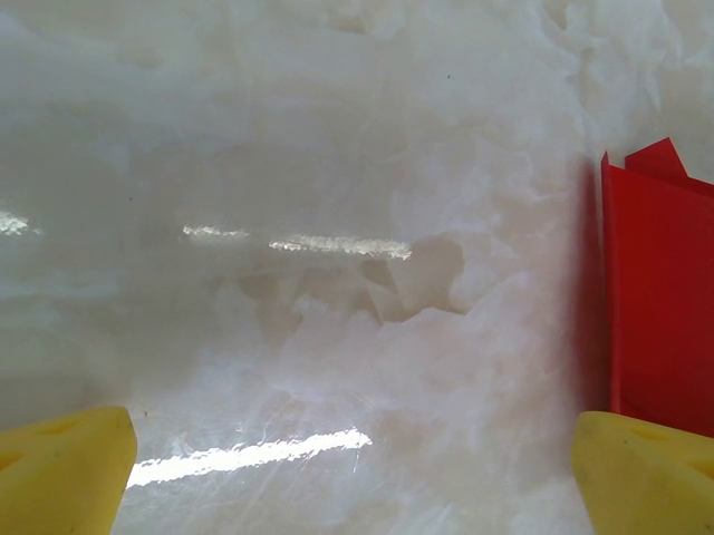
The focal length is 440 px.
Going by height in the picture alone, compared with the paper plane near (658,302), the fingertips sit lower.
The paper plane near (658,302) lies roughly 160 mm from the fingertips.
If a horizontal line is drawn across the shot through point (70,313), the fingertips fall below it.
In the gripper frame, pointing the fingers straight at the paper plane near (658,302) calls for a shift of 129 mm to the right and 21 mm down.
